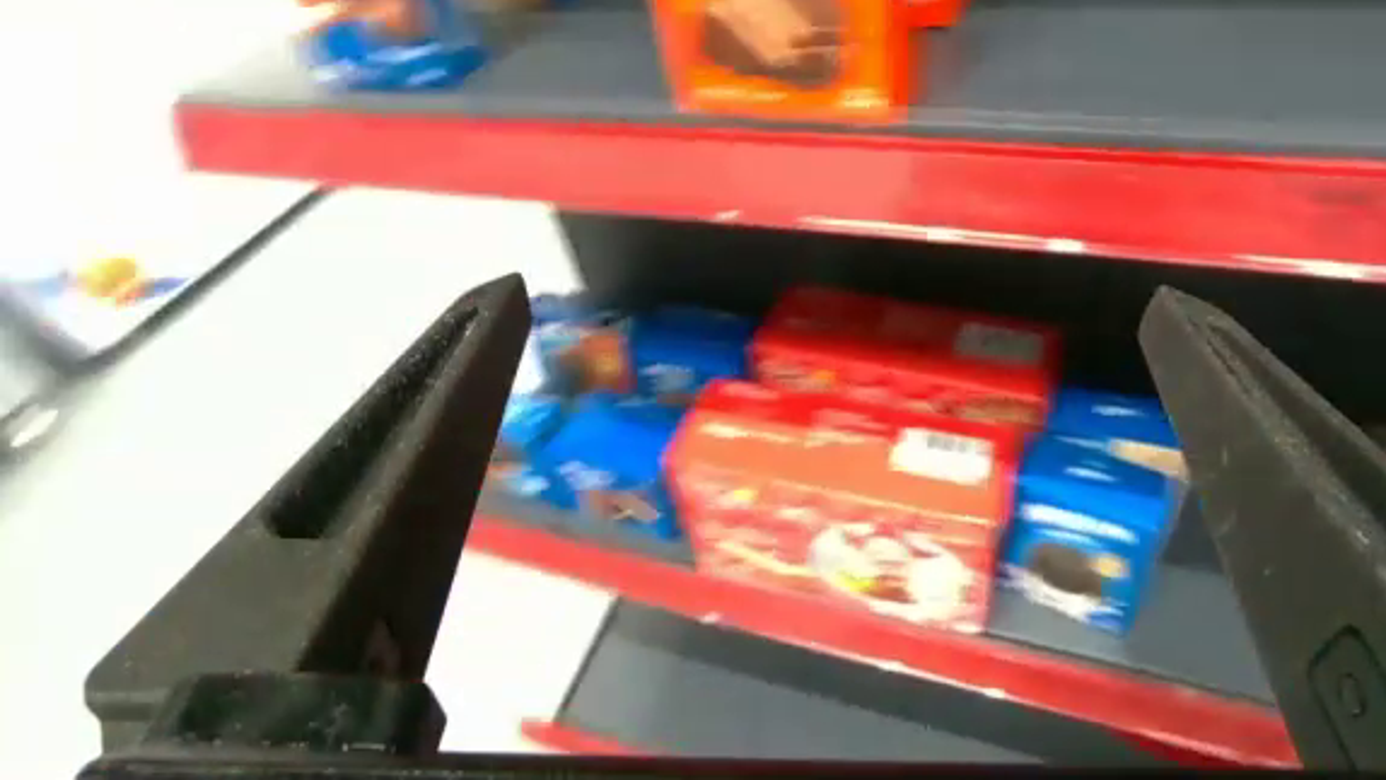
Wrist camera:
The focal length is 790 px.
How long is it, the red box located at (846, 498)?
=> Probably 29.0 centimeters.
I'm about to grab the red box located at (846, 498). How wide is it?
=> roughly 18.6 centimeters
